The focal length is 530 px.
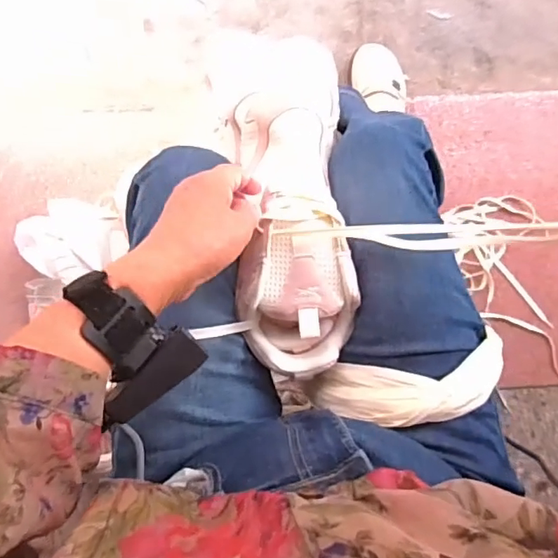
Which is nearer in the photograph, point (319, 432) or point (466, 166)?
point (319, 432)

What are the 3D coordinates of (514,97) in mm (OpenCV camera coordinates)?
(406, -314, 913)

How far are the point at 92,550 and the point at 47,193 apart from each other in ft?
2.529

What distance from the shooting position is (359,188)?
1.462ft

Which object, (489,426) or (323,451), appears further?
(489,426)

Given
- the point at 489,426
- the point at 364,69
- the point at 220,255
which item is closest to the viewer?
the point at 220,255

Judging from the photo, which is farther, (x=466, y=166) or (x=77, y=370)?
(x=466, y=166)

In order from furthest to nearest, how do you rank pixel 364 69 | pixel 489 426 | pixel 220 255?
pixel 364 69 → pixel 489 426 → pixel 220 255

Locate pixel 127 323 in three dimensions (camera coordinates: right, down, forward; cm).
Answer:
(-8.5, 2.5, 29.6)

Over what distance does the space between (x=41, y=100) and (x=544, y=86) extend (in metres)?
0.869

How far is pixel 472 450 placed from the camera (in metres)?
0.432

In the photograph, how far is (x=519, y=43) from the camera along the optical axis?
0.930 metres

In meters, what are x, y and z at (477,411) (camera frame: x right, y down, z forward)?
(0.166, 0.111, 0.445)

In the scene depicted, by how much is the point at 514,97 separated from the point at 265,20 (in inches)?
17.82

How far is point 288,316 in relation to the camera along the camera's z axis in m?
0.428

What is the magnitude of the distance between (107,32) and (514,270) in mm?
810

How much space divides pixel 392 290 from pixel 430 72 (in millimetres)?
634

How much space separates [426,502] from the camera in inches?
11.09

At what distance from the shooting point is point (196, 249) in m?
0.324

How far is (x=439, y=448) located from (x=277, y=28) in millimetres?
772

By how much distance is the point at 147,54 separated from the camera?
2.930 ft

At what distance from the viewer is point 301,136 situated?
43.8cm

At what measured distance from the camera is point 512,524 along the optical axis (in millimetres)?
304
